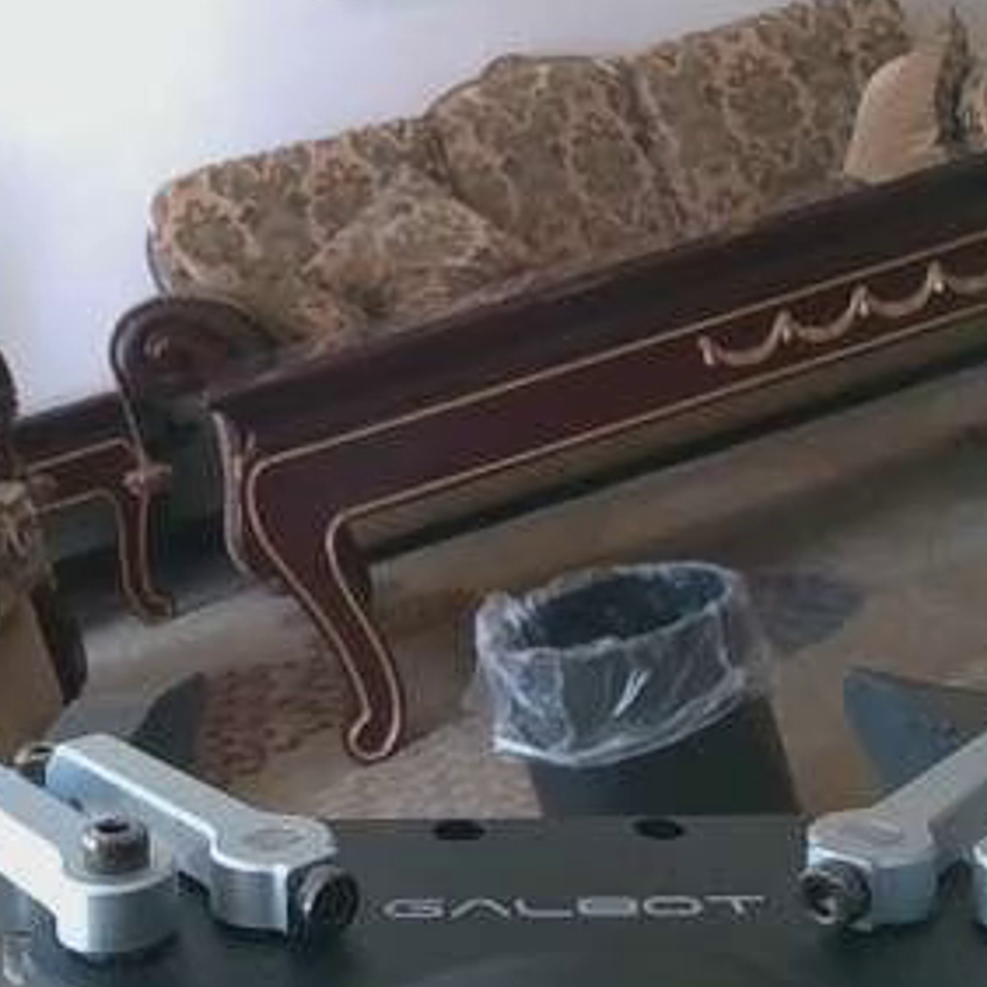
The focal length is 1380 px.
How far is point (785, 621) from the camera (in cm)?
177.9
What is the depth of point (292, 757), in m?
1.842
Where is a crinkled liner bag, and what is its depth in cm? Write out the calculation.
Location: (610, 663)
Endpoints: (492, 696), (755, 622)
Apparent size = sqrt((755 - 492)**2 + (696 - 622)**2) = 273 px
Real size ~ 21.7 cm
Distance = focal length * real size / apparent size = 1380 * 21.7 / 273 = 109.7 cm
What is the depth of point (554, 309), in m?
1.690
